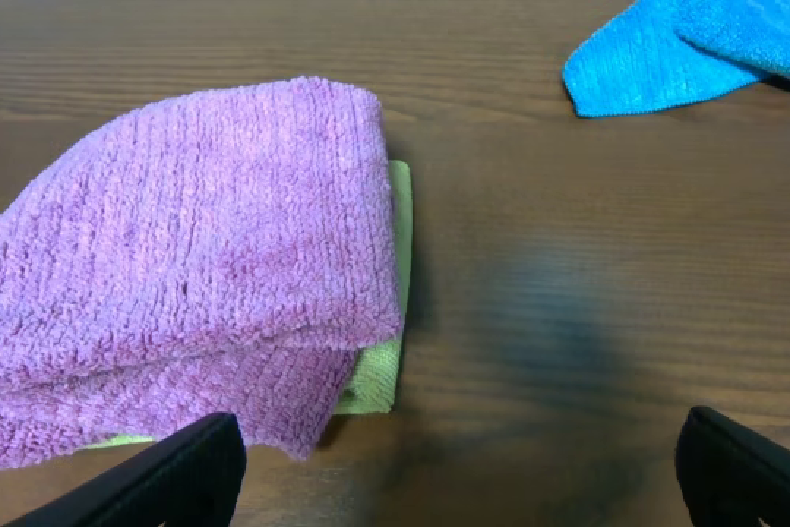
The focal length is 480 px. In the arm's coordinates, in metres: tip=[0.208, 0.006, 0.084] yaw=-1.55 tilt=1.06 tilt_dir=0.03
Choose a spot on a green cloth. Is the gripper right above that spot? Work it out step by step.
Green cloth: at (367, 397)
Where the gripper would land: (449, 503)
Error right in the picture ≈ -0.032 m
Error up in the picture ≈ 0.036 m
Picture right, in the arm's axes = (cos(yaw), sin(yaw)) = (cos(-1.55), sin(-1.55)) = (0.021, -1.000)
Picture up, in the arm's axes = (-sin(yaw), cos(yaw)) = (1.000, 0.021)
Move = error right · picture right + error up · picture up = -0.032 · (0.021, -1.000) + 0.036 · (1.000, 0.021) = (0.035, 0.033) m
Target = tip + move = (0.208, 0.006) + (0.035, 0.033) = (0.243, 0.039) m
Length of the move = √(0.035² + 0.033²) = 0.048 m
Lined up (within 0.02 m)? 0.048 ≥ 0.02, so no
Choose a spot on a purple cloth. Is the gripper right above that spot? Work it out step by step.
Purple cloth: at (189, 297)
Where the gripper would land: (449, 503)
Error right in the picture ≈ -0.085 m
Error up in the picture ≈ 0.051 m
Picture right, in the arm's axes = (cos(yaw), sin(yaw)) = (cos(-1.55), sin(-1.55)) = (0.021, -1.000)
Picture up, in the arm's axes = (-sin(yaw), cos(yaw)) = (1.000, 0.021)
Move = error right · picture right + error up · picture up = -0.085 · (0.021, -1.000) + 0.051 · (1.000, 0.021) = (0.049, 0.086) m
Target = tip + move = (0.208, 0.006) + (0.049, 0.086) = (0.257, 0.092) m
Length of the move = √(0.049² + 0.086²) = 0.099 m
Lined up (within 0.02 m)? 0.099 ≥ 0.02, so no
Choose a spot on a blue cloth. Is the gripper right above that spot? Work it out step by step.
Blue cloth: at (638, 72)
Where the gripper would land: (449, 503)
Error right in the picture ≈ 0.114 m
Error up in the picture ≈ 0.236 m
Picture right, in the arm's axes = (cos(yaw), sin(yaw)) = (cos(-1.55), sin(-1.55)) = (0.021, -1.000)
Picture up, in the arm's axes = (-sin(yaw), cos(yaw)) = (1.000, 0.021)
Move = error right · picture right + error up · picture up = 0.114 · (0.021, -1.000) + 0.236 · (1.000, 0.021) = (0.238, -0.109) m
Target = tip + move = (0.208, 0.006) + (0.238, -0.109) = (0.446, -0.103) m
Length of the move = √(0.238² + (-0.109)²) = 0.262 m
Lined up (within 0.02 m)? 0.262 ≥ 0.02, so no
